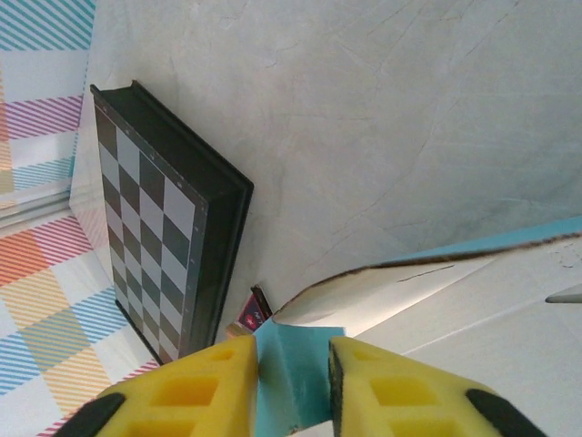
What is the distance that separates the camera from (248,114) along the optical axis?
0.252 m

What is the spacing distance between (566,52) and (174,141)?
0.840ft

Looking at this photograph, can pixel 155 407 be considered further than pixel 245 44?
No

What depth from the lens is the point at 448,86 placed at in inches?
6.19

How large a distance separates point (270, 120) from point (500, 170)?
14.2 cm

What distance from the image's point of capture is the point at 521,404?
0.616ft

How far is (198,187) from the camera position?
0.861 ft

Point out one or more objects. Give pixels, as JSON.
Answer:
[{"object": "curled white panel", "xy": [382, 284]}]

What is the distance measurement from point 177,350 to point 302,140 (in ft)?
1.056

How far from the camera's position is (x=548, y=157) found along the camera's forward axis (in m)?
0.142

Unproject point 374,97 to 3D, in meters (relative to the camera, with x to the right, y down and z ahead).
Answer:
(0.045, -0.063, 0.184)

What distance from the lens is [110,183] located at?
14.83 inches

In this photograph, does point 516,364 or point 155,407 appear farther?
point 516,364

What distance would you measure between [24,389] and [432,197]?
0.751 metres

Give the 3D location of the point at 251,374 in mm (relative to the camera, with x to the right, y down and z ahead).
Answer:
(-8, 36, 83)

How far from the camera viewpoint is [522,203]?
0.154m

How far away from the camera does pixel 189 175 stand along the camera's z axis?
26.9 centimetres

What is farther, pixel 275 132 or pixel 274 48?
pixel 275 132
